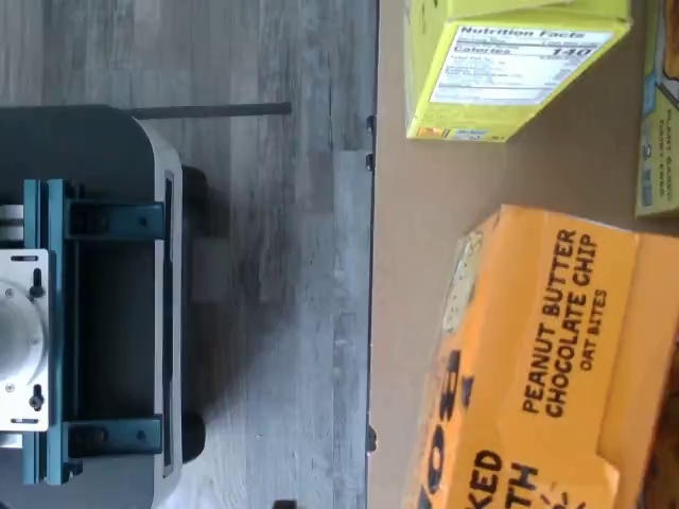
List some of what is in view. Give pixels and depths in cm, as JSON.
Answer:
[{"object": "top shelf", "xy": [446, 212], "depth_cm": 31.3}, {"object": "orange box", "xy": [541, 371], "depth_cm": 16.1}]

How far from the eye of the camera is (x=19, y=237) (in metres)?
0.712

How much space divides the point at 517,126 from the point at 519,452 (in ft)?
0.527

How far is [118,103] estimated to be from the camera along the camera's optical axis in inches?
42.81

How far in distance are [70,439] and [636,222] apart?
2.000 feet

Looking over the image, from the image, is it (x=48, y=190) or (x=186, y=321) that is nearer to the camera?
(x=48, y=190)

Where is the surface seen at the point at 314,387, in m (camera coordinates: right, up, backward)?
(-0.056, -0.199, -1.044)

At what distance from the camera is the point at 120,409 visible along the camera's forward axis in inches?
28.67

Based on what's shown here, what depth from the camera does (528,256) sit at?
0.532 ft

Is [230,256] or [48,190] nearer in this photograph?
[48,190]

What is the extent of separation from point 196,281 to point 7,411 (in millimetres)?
433

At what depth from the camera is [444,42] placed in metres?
0.185

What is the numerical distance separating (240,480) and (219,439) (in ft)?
0.247

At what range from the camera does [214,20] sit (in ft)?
3.524

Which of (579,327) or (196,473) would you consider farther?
(196,473)

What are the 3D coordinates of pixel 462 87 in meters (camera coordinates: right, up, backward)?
(0.039, 0.062, -0.223)

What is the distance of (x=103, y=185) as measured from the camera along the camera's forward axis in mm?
732

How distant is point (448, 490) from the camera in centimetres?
16.4
